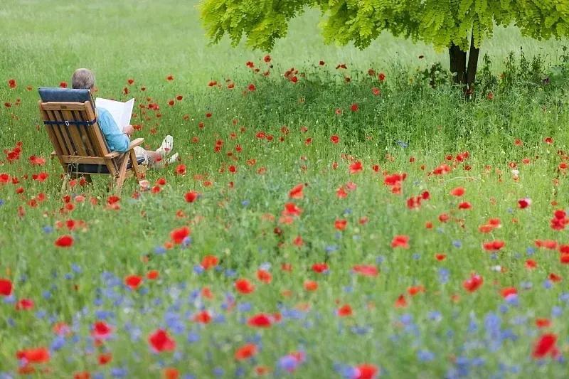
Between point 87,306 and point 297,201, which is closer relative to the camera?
point 87,306

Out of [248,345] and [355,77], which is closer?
[248,345]

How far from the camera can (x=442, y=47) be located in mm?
15320

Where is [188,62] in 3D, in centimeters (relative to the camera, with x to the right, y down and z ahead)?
(-198, -264, 2959)

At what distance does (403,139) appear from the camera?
50.8 feet

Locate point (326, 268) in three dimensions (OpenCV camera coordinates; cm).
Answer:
(20, 38, 685)

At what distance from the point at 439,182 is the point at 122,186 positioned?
3.05 meters

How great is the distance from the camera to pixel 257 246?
8.55m

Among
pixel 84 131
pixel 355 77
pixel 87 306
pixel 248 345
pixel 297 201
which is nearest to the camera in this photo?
pixel 248 345

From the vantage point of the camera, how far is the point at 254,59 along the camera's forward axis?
2998cm

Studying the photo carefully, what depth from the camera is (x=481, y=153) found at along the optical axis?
48.2 ft

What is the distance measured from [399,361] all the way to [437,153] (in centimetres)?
852

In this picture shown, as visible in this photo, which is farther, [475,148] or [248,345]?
[475,148]

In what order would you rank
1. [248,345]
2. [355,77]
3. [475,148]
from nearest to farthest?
[248,345] < [475,148] < [355,77]

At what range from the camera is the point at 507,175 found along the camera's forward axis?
1291 centimetres

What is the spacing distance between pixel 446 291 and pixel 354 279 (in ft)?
3.28

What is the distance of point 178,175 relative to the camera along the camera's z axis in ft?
47.1

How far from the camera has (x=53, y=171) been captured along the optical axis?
14.6 meters

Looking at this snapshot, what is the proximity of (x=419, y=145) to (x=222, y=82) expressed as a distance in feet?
32.8

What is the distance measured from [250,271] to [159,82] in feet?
57.6

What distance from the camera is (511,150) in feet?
49.3

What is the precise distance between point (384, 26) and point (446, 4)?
741 millimetres

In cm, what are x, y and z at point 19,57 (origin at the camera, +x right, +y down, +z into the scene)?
(-538, -269, 2905)
